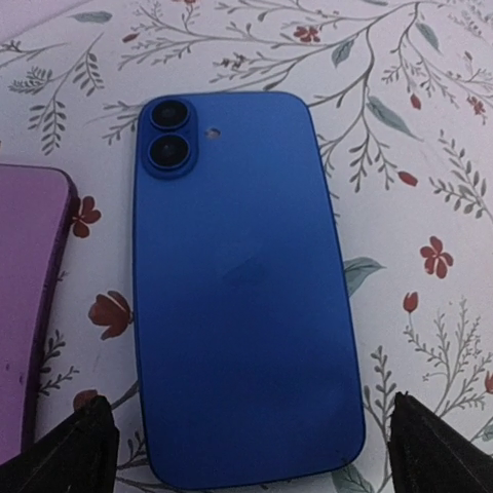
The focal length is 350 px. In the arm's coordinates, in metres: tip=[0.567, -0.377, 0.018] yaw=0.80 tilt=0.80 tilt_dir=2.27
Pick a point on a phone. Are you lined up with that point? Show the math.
Phone: pixel (251, 394)
Spot straight below the gripper: (250, 415)
Offset right in the picture: about -0.001 m
Offset up in the picture: about 0.006 m
Picture right, in the arm's axes = (cos(yaw), sin(yaw)) = (cos(0.80), sin(0.80)) = (0.697, 0.717)
Picture up, in the arm's axes = (-sin(yaw), cos(yaw)) = (-0.717, 0.697)
Move = offset right * picture right + offset up * picture up = -0.001 * (0.697, 0.717) + 0.006 * (-0.717, 0.697) = (-0.005, 0.003) m
Target = tip + move = (0.567, -0.377) + (-0.005, 0.003) = (0.562, -0.374) m
Length of the move = sqrt((-0.005)^2 + 0.003^2) = 0.006 m
Lined up (within 0.02 m)? 0.006 < 0.02, so yes
